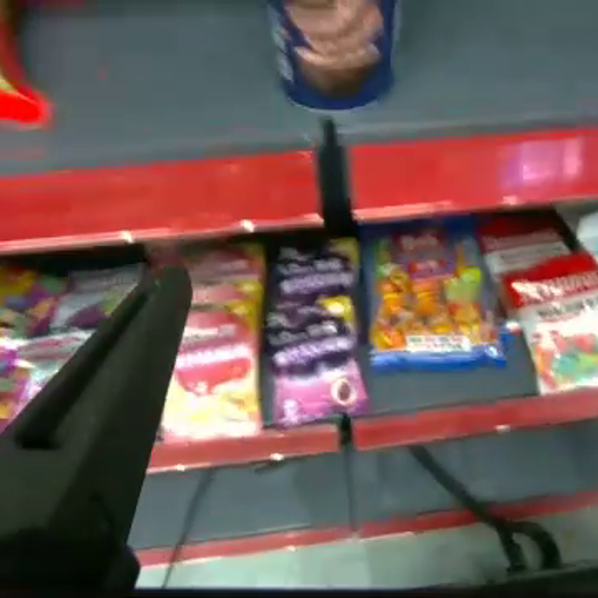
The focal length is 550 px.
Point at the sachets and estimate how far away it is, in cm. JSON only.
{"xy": [314, 333], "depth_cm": 65.8}
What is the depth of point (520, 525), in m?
1.017
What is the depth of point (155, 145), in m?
0.276
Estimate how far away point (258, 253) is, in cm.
71.4
